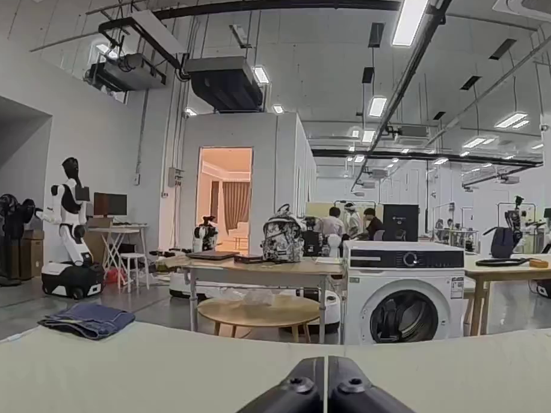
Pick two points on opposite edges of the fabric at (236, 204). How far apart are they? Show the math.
True size ≈ 95.6 cm
Edge pixels: (236, 181), (236, 228)
Apparent size = 228 - 181 = 47 px
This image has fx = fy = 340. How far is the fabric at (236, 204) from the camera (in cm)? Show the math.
Distance from the camera = focal length * true size / apparent size = 340 * 95.6 / 47 = 691.6 cm
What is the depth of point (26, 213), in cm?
332.1
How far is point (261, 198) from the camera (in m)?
6.648
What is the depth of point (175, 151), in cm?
637.6
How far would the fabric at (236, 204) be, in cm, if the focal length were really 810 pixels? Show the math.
Distance from the camera = focal length * true size / apparent size = 810 * 95.6 / 47 = 1647.6 cm
